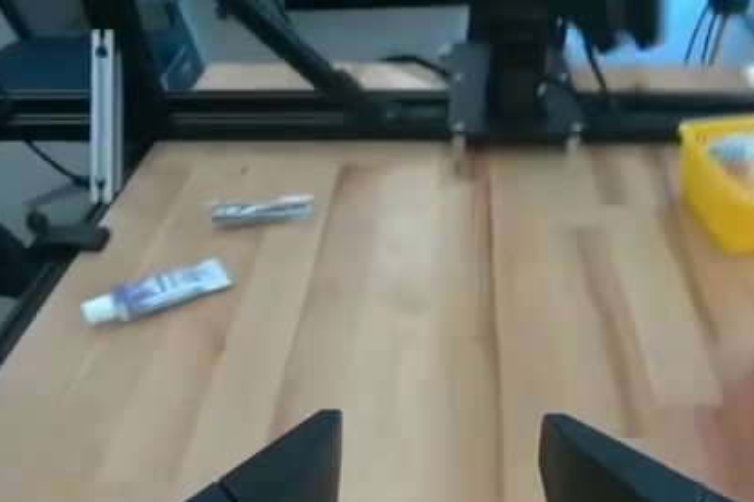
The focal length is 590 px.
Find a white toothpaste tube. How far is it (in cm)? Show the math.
Position in the image: (139, 298)
Opposite edges: (83, 315), (226, 271)
Span in the image = √((226 − 83)² + (315 − 271)²) = 150 px
Physical span ≈ 10.2 cm
Depth = focal length × physical span ÷ span in the image = 590 × 10.2 ÷ 150 = 40.1 cm
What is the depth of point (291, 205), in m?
0.496
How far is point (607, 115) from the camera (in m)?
0.562
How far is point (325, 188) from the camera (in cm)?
52.5
